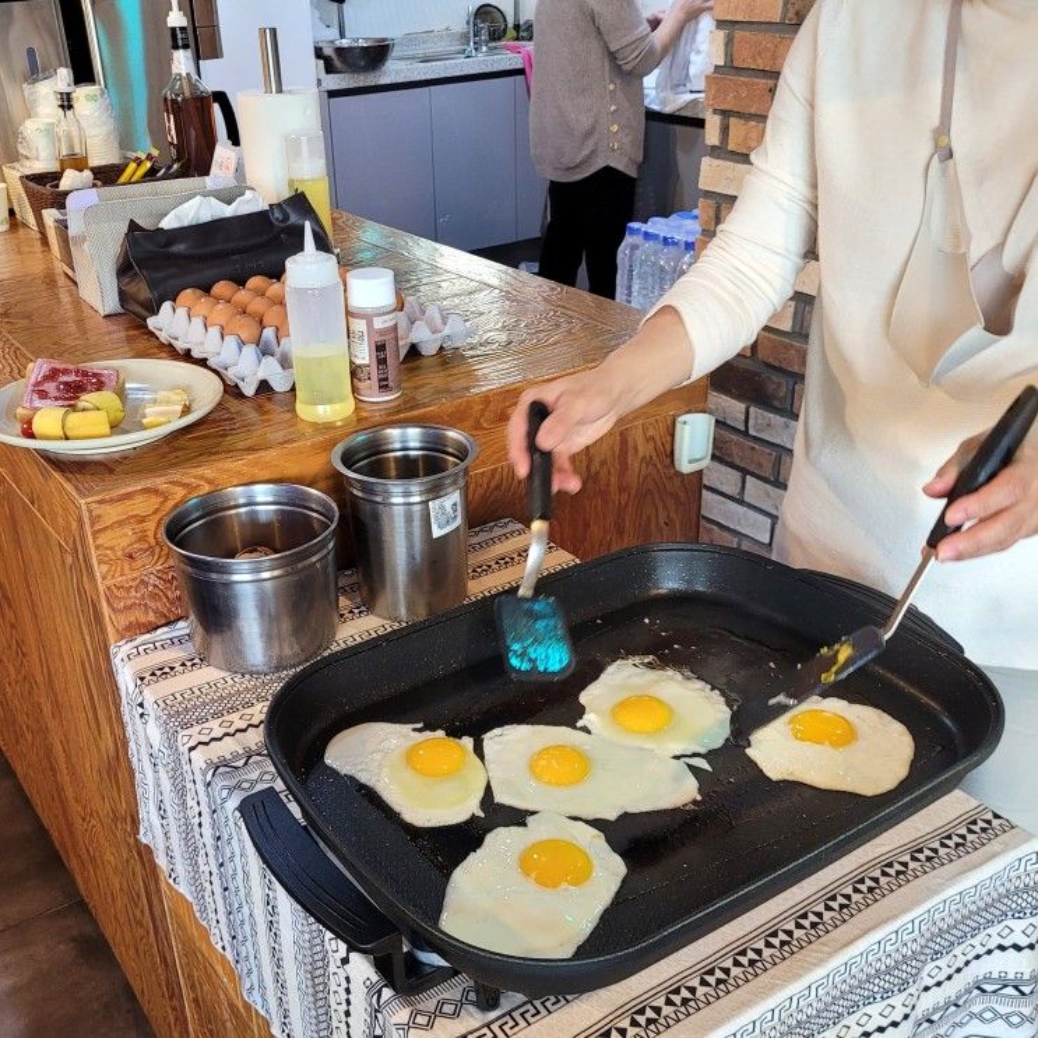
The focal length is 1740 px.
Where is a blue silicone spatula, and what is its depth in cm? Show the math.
Position in the image: (531, 609)
Opposite edges: (534, 679), (537, 400)
Size in pixels = sqrt((537 - 534)^2 + (679 - 400)^2) = 279 px
Physical size: about 21.7 cm
Distance = focal length * physical size / size in pixels = 1740 * 21.7 / 279 = 135.3 cm
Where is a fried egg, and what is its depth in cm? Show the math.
Position in the image: (581, 773)
Opposite edges: (484, 759), (696, 790)
Size in pixels = sqrt((696 - 484)^2 + (790 - 759)^2) = 214 px
Physical size: about 15.5 cm
Distance = focal length * physical size / size in pixels = 1740 * 15.5 / 214 = 126.0 cm
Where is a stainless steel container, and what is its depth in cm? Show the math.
Position in the image: (408, 516)
Opposite edges: (403, 425), (415, 619)
Size in pixels = sqrt((415 - 403)^2 + (619 - 425)^2) = 194 px
Physical size: about 16.1 cm
Distance = focal length * physical size / size in pixels = 1740 * 16.1 / 194 = 144.4 cm
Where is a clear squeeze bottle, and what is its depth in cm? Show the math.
Position in the image: (319, 334)
Opposite edges: (308, 221), (327, 421)
Size in pixels = sqrt((327 - 308)^2 + (421 - 221)^2) = 201 px
Physical size: about 17.4 cm
Distance = focal length * physical size / size in pixels = 1740 * 17.4 / 201 = 150.6 cm
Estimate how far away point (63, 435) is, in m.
1.446
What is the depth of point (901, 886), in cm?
118.8
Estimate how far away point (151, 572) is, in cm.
145.6
